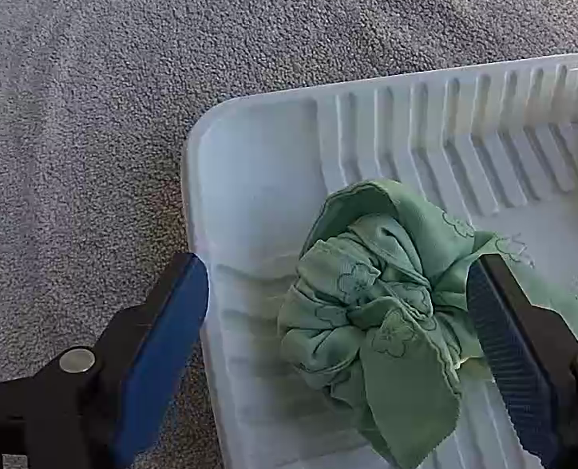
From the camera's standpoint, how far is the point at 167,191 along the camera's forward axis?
0.202 m

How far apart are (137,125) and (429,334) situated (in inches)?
6.18

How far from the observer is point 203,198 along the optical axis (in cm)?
16.6

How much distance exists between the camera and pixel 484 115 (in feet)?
0.652

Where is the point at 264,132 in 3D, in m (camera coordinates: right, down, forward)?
(-0.010, -0.039, 0.187)

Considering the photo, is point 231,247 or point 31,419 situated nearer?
point 31,419

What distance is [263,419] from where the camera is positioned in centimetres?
16.6

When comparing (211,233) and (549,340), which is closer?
(549,340)

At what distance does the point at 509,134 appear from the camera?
206 millimetres

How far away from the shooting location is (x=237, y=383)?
0.482 ft

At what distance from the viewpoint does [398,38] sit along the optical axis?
22.7cm

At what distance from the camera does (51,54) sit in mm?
229

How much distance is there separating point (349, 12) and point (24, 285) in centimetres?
20.6

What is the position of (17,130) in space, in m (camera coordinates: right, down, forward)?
(-0.136, -0.045, 0.215)

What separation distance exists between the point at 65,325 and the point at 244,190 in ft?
0.299

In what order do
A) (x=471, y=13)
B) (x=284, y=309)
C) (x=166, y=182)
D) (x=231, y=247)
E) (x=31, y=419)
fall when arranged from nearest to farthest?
(x=31, y=419), (x=284, y=309), (x=231, y=247), (x=166, y=182), (x=471, y=13)

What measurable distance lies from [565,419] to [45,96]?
244 mm

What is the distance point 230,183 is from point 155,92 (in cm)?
7.3

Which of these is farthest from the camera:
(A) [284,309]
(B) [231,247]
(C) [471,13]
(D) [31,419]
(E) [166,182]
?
(C) [471,13]

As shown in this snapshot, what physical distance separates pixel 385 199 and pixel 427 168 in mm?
63

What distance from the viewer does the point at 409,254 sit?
0.147 m

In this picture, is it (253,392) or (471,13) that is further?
(471,13)

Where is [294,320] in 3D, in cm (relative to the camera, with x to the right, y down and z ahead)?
(0.2, 2.6, 14.8)
